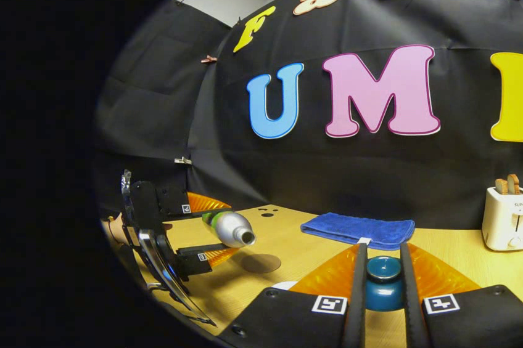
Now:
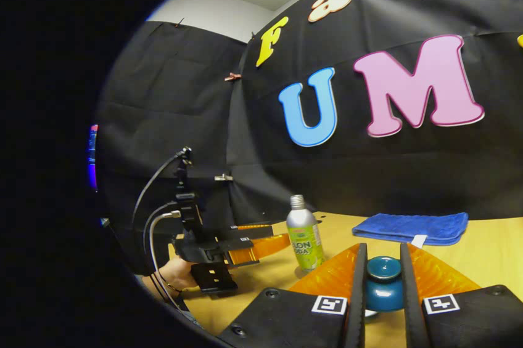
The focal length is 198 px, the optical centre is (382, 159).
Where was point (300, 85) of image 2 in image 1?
[269, 76]
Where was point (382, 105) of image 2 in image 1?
[343, 107]
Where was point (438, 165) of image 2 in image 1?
[389, 171]
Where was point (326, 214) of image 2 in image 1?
[279, 208]
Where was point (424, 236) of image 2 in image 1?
[369, 239]
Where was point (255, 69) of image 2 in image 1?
[231, 55]
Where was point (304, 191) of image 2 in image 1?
[258, 183]
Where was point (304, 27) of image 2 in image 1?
[287, 19]
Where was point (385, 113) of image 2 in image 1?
[345, 114]
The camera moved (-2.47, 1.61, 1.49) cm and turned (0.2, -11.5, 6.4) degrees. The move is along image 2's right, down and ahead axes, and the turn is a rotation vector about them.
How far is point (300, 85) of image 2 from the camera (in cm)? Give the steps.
Match in image 1: (269, 76)
Lens distortion: too large to triangulate
Depth by eye ≈ 81.1 cm
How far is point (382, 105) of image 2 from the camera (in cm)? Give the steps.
Match in image 1: (343, 107)
Lens distortion: too large to triangulate
Depth by eye ≈ 65.1 cm
